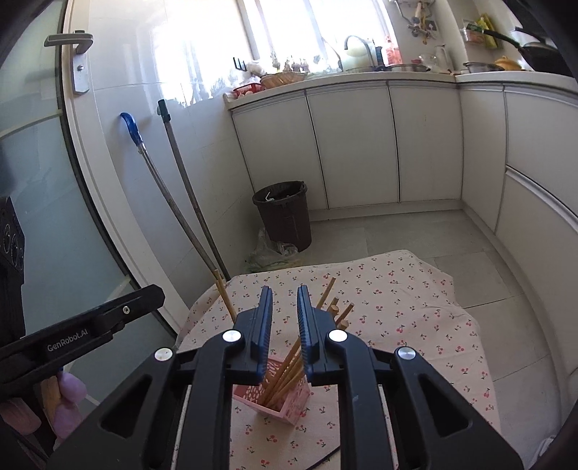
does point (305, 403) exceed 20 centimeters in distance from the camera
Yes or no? Yes
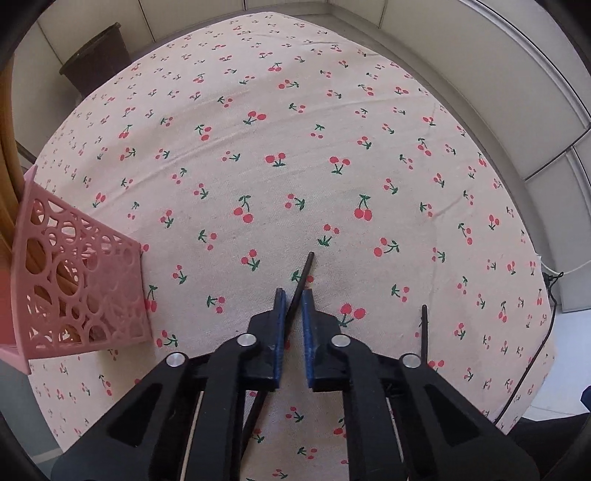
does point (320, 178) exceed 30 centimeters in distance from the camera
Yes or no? No
